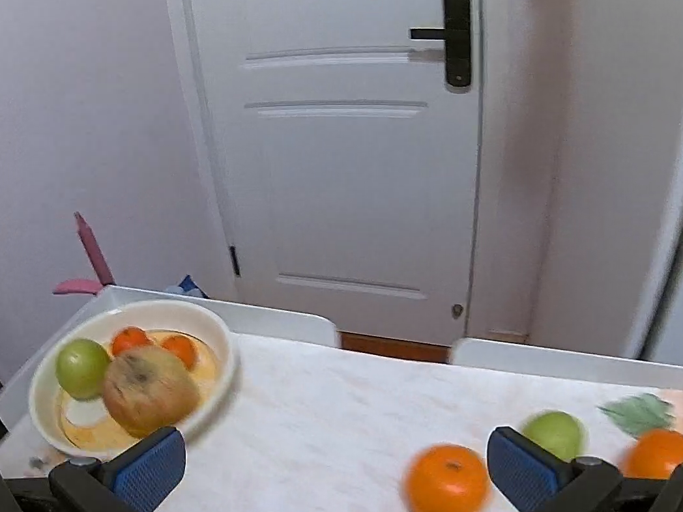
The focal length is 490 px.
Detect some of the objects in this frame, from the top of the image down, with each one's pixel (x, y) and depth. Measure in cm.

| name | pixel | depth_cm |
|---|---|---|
| white bowl | [201, 323] | 47.1 |
| orange fruit | [129, 337] | 44.6 |
| orange fruit | [182, 346] | 43.6 |
| green apple | [81, 365] | 39.5 |
| brown pomegranate | [146, 389] | 35.0 |
| green leaf | [635, 415] | 35.6 |
| green apple | [560, 434] | 30.2 |

